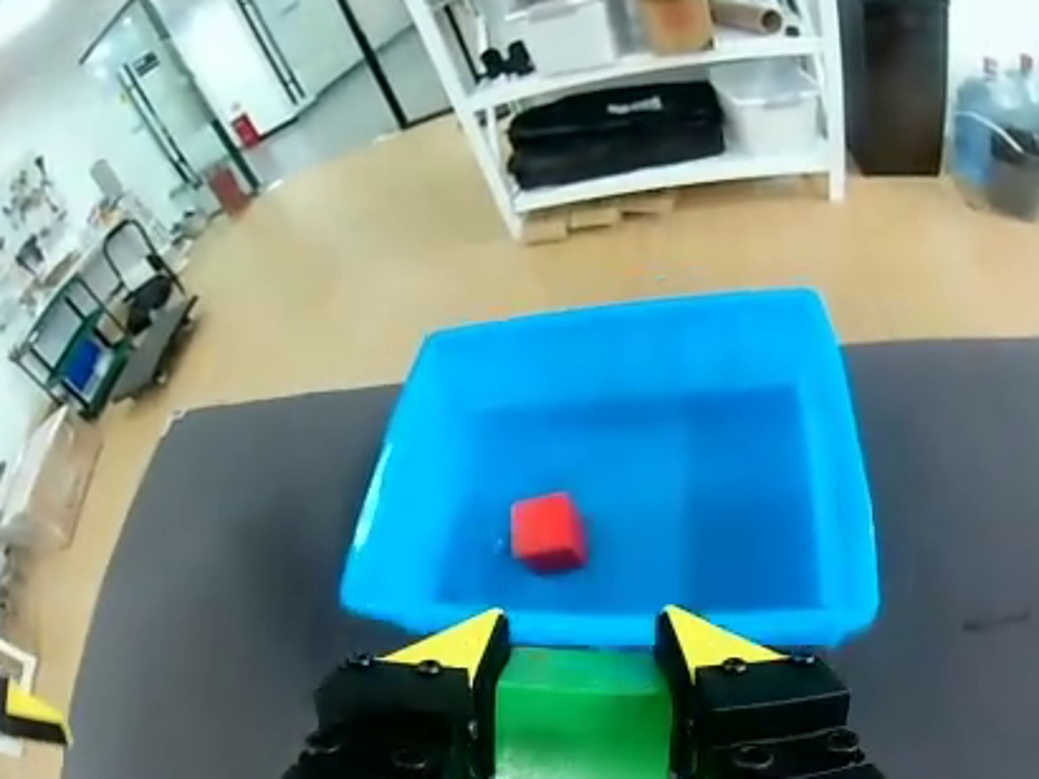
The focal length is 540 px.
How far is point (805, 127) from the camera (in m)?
1.366
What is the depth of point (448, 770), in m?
0.062
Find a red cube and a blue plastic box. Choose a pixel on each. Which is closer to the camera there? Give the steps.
Red cube: at (547, 529), depth ≈ 25.8 cm
Blue plastic box: at (688, 418), depth ≈ 31.0 cm
Comparison: 25.8 < 31.0
Closer to the camera: red cube
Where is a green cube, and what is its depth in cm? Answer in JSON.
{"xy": [582, 719], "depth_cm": 8.8}
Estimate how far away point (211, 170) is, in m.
2.906
